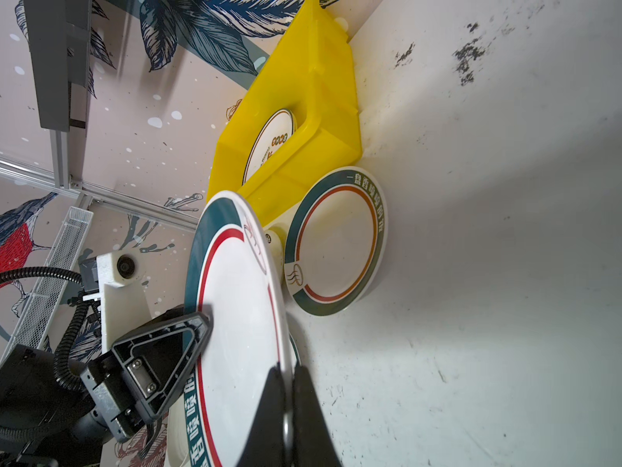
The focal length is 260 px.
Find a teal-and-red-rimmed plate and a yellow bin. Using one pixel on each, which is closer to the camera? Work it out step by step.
Teal-and-red-rimmed plate: pixel (335, 245), depth ≈ 34.0 cm
Yellow bin: pixel (286, 88), depth ≈ 50.3 cm
Comparison: 34.0 < 50.3
Closer to the camera: teal-and-red-rimmed plate
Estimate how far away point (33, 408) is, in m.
0.22
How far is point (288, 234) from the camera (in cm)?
41.4
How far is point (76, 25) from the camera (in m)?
0.31
